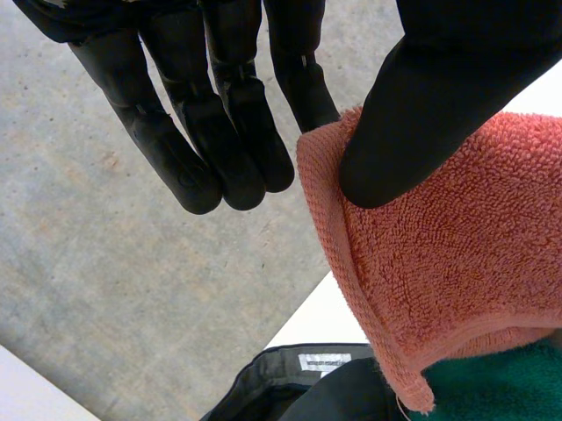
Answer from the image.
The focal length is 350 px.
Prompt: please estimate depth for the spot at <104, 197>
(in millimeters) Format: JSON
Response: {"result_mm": 564}

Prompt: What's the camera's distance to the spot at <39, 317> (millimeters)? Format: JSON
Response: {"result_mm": 546}

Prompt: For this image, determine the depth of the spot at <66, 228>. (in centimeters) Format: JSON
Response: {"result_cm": 55.3}

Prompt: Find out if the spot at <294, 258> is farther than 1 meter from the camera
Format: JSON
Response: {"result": false}

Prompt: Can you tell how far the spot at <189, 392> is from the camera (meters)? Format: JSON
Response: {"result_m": 0.592}

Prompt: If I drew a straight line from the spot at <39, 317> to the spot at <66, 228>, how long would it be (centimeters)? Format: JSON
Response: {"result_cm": 14.8}

